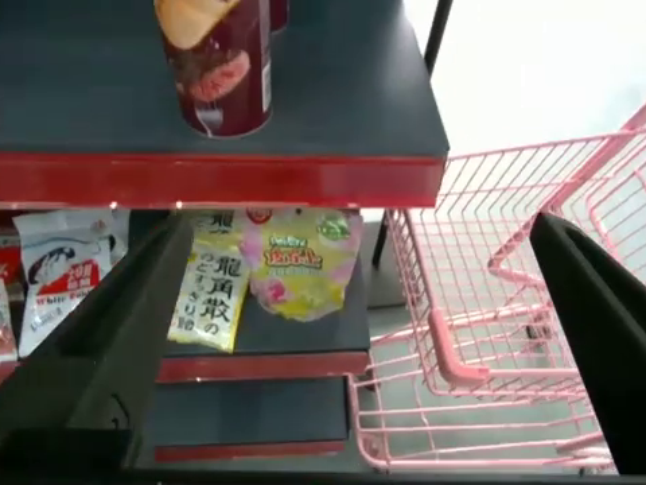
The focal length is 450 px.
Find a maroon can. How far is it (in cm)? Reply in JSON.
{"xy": [214, 28], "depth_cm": 24.7}
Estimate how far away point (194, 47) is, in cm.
25.6
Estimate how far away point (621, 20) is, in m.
2.394
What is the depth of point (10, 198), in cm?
31.6
